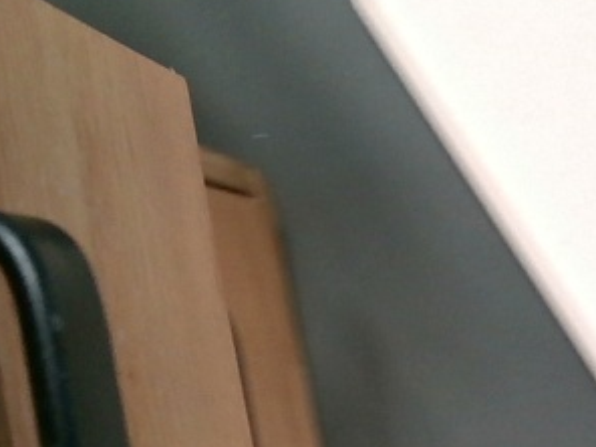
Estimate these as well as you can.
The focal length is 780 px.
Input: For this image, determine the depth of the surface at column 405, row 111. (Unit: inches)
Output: About 16 in
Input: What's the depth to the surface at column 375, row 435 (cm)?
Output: About 38 cm
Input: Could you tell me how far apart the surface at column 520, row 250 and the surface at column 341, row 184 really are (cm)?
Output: About 10 cm
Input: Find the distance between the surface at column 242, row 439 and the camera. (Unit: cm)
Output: About 23 cm
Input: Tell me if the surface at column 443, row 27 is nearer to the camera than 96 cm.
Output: Yes
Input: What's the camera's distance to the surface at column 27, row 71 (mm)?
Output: About 207 mm
